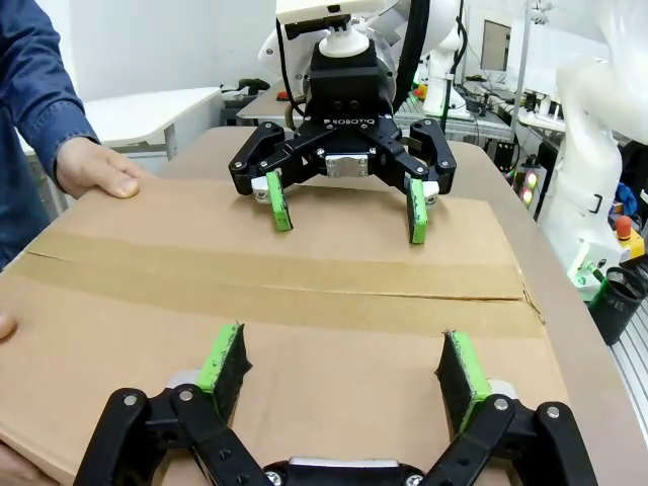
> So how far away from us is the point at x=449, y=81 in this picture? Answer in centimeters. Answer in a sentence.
The camera depth at the point at x=449, y=81 is 140.3 cm.
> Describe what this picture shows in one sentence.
Two black robot grippers with green-padded fingers are positioned over a taped brown cardboard box on a table while a person in a dark blue sleeve holds its side.
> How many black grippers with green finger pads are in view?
Two grippers
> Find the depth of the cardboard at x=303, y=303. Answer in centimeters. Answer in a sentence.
The cardboard at x=303, y=303 sits 17.3 cm from the camera.
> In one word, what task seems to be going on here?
Handover
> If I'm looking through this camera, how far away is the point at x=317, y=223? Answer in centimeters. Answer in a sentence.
The distance between the lens and the point at x=317, y=223 is 24.5 cm.
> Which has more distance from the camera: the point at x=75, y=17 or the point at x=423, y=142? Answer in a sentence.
Out of the point at x=423, y=142 and the point at x=75, y=17, the one further from the camera is the point at x=75, y=17.
